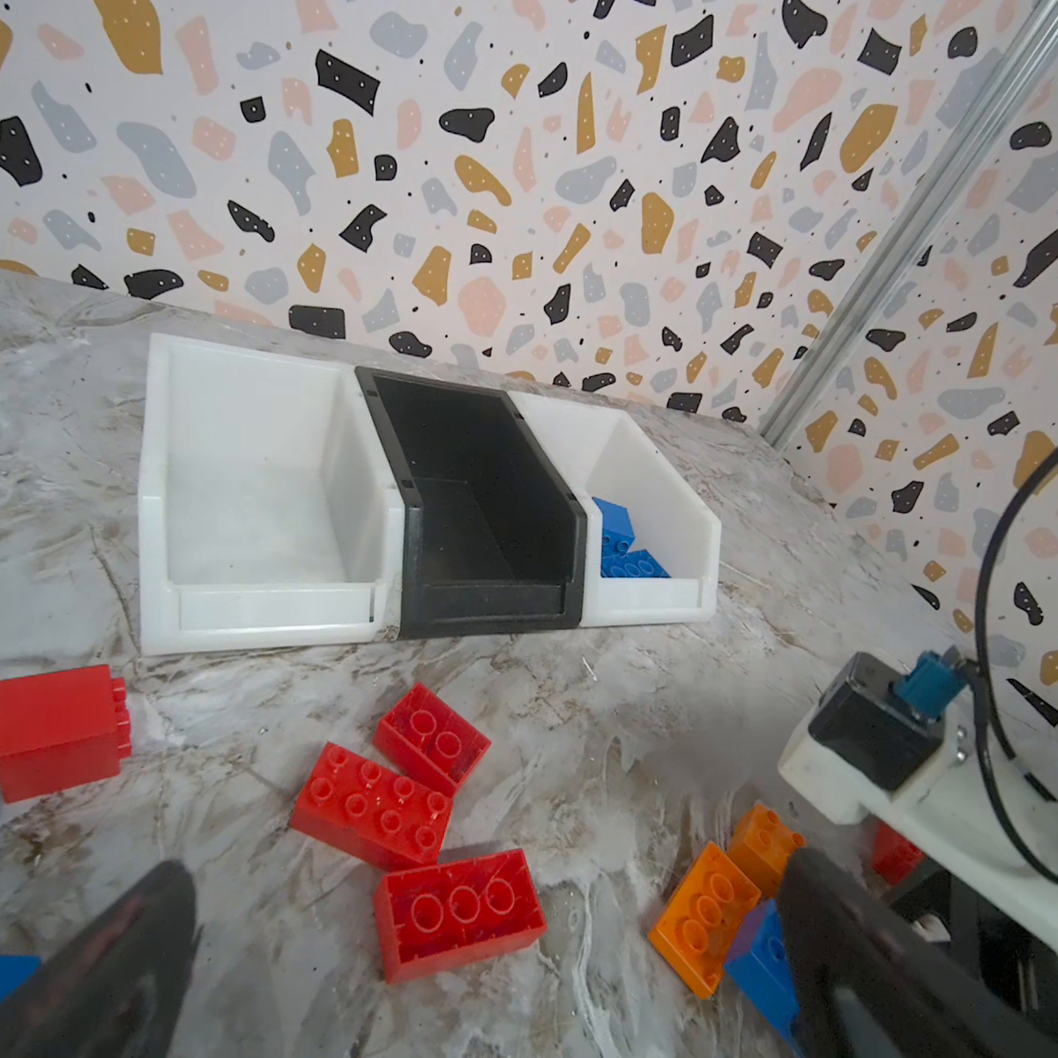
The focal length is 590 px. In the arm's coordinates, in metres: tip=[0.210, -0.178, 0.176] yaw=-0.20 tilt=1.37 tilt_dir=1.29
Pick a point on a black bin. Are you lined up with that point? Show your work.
Black bin: at (493, 523)
Where the gripper would land if lowered vertically: below the image
Error right in the image ≈ 0.072 m
Error up in the image ≈ 0.327 m
Image right, in the arm's axes = (cos(yaw), sin(yaw)) = (cos(-0.20), sin(-0.20)) = (0.980, -0.199)
Image up, in the arm's axes = (-sin(yaw), cos(yaw)) = (0.199, 0.980)
Move = error right × image right + error up × image up = 0.072 × (0.980, -0.199) + 0.327 × (0.199, 0.980) = (0.136, 0.306) m
Target = tip + move = (0.210, -0.178) + (0.136, 0.306) = (0.346, 0.128) m
Distance to move = √(0.136² + 0.306²) = 0.335 m
Lined up (within 0.02 m)? 0.335 ≥ 0.02, so no
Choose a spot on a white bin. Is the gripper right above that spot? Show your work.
White bin: at (270, 501)
Where the gripper would land if lowered vertically: below the image
Error right in the image ≈ -0.084 m
Error up in the image ≈ 0.290 m
Image right, in the arm's axes = (cos(yaw), sin(yaw)) = (cos(-0.20), sin(-0.20)) = (0.980, -0.199)
Image up, in the arm's axes = (-sin(yaw), cos(yaw)) = (0.199, 0.980)
Move = error right × image right + error up × image up = -0.084 × (0.980, -0.199) + 0.290 × (0.199, 0.980) = (-0.025, 0.301) m
Target = tip + move = (0.210, -0.178) + (-0.025, 0.301) = (0.185, 0.123) m
Distance to move = √((-0.025)² + 0.301²) = 0.302 m
Lined up (within 0.02 m)? 0.302 ≥ 0.02, so no
